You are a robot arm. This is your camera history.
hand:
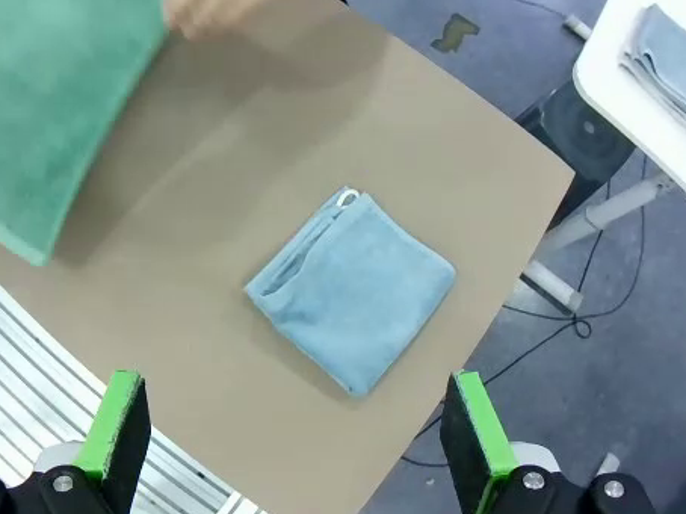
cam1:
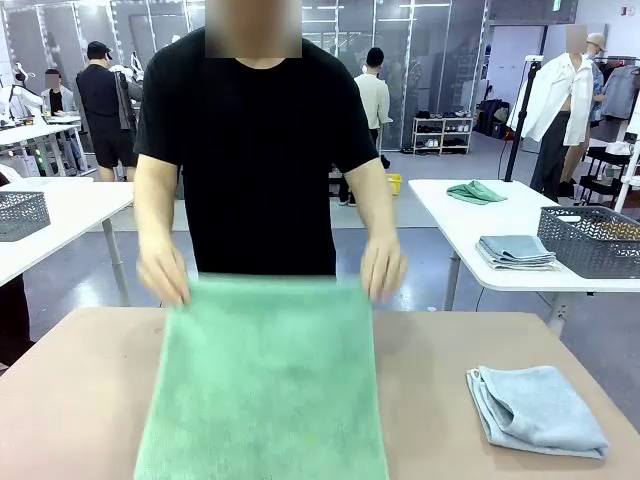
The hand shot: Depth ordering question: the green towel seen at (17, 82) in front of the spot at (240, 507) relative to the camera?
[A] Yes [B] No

A

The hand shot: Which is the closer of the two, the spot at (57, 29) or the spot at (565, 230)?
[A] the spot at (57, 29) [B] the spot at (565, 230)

A

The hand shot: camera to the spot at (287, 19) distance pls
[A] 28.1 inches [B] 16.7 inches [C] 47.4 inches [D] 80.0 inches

A

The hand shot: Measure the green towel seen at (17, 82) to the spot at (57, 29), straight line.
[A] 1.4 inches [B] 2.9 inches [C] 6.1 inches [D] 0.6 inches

B

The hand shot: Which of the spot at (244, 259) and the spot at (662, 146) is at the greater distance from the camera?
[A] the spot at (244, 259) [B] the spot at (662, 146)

B

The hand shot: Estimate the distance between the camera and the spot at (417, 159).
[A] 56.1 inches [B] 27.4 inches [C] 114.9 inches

B

